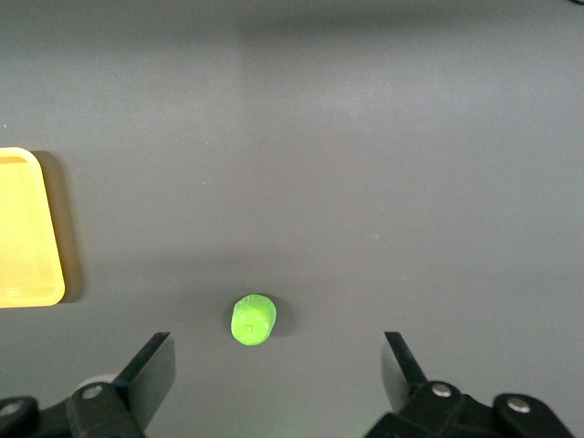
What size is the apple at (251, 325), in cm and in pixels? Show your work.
Real size ≈ 8.5 cm
Opposite edges: (248, 346), (258, 294)
Apparent size = √((258 - 248)² + (346 - 294)²) = 53 px
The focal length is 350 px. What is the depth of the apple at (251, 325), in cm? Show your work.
Depth = focal length · real size / apparent size = 350 · 8.5 / 53 = 56.1 cm
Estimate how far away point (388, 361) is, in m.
0.136
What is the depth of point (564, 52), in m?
0.515
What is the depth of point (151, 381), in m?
0.127
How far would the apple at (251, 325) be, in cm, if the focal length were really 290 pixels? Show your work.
Depth = focal length · real size / apparent size = 290 · 8.5 / 53 = 46.5 cm
